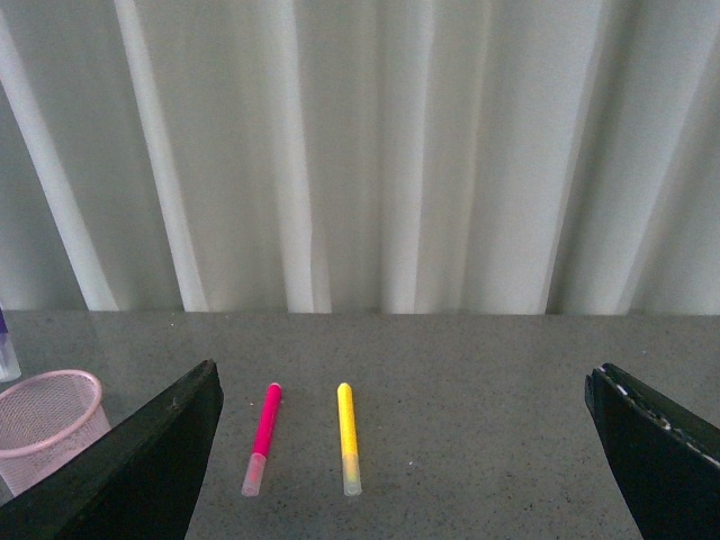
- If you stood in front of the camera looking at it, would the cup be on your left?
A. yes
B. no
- B
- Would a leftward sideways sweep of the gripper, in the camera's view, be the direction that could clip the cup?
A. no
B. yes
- B
